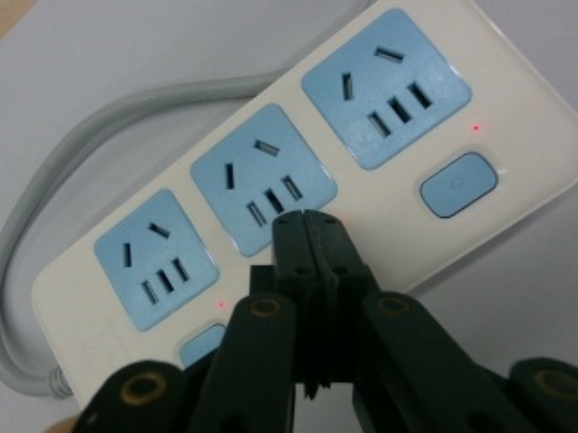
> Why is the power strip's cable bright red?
It isn't red; the cable is grey.
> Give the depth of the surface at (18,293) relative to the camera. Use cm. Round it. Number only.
17
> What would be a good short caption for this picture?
Black gripper over a white and blue power strip
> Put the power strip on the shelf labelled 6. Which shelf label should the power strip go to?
The power strip should go on the shelf labelled 6.
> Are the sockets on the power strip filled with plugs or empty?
The sockets that can be seen are empty, with no plugs in them.
